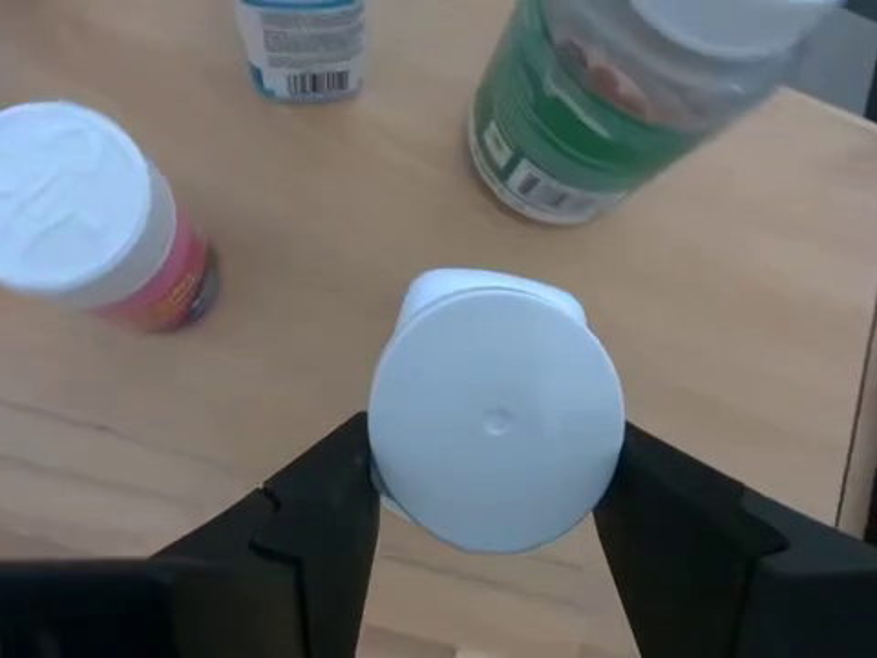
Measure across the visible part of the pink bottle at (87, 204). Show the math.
True size ~ 3.8 cm
Endpoints: (59, 303), (112, 120)
Apparent size = sqrt((112 - 59)**2 + (303 - 120)**2) = 191 px
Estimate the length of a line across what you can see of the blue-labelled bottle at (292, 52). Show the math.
True size ~ 3.6 cm
Endpoints: (245, 52), (366, 52)
Apparent size = 366 - 245 = 121 px
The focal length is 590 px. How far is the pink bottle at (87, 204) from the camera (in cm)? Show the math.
Depth = focal length * true size / apparent size = 590 * 3.8 / 191 = 11.7 cm
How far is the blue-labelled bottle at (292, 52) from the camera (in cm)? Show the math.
Depth = focal length * true size / apparent size = 590 * 3.6 / 121 = 17.6 cm
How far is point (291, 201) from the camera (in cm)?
20.1
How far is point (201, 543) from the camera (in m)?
0.060
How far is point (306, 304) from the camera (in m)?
0.197
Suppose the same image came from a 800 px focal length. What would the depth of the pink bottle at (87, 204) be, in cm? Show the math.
Depth = focal length * true size / apparent size = 800 * 3.8 / 191 = 15.9 cm
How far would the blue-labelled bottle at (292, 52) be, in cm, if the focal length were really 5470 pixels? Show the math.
Depth = focal length * true size / apparent size = 5470 * 3.6 / 121 = 162.7 cm
